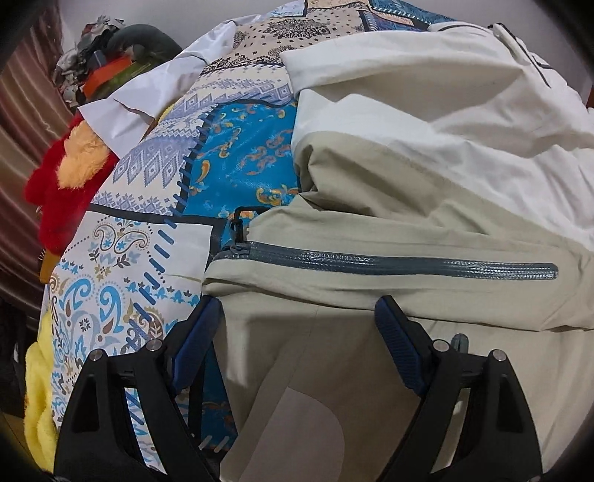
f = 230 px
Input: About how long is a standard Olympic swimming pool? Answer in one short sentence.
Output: An Olympic swimming pool is 50 metres long.
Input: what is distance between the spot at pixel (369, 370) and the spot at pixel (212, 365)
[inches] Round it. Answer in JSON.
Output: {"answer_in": 3}
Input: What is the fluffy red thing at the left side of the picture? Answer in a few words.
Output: A red plush item, perhaps a stuffed toy
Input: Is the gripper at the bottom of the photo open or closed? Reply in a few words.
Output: It is open
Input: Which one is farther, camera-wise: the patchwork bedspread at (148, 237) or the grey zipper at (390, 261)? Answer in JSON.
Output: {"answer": "patchwork bedspread"}
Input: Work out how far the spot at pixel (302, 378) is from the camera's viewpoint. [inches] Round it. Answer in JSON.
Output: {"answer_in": 4}
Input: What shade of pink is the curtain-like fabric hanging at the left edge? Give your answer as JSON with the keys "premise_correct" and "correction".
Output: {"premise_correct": false, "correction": "The hanging fabric is brownish, not pink."}
